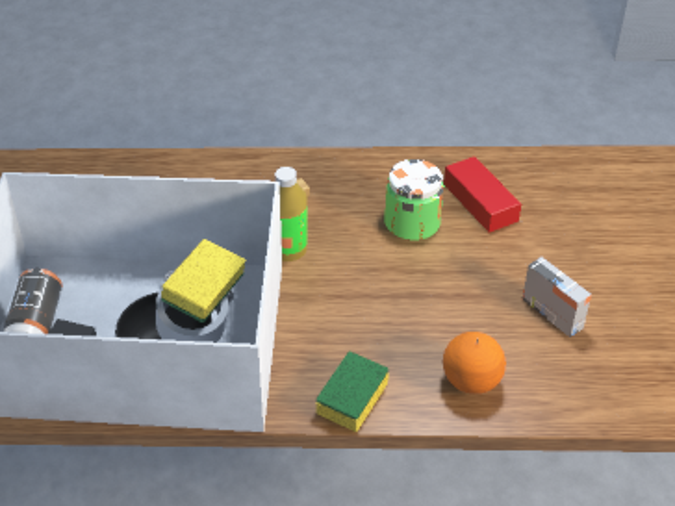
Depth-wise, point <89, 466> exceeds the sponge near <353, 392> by 104 cm.
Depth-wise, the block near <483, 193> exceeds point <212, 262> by 27 cm.
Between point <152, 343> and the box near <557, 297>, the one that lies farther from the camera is the box near <557, 297>.
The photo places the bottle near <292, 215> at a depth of 153 cm.
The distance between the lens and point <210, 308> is 134 cm.
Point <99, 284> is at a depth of 155 cm.
